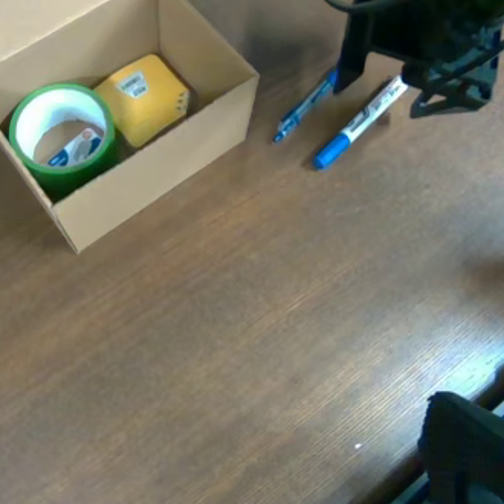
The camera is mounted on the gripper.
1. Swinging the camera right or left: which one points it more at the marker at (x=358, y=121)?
right
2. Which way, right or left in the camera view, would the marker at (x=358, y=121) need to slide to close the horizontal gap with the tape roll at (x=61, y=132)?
left
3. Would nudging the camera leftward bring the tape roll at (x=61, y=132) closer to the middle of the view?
yes
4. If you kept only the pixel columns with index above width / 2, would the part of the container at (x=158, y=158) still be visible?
no
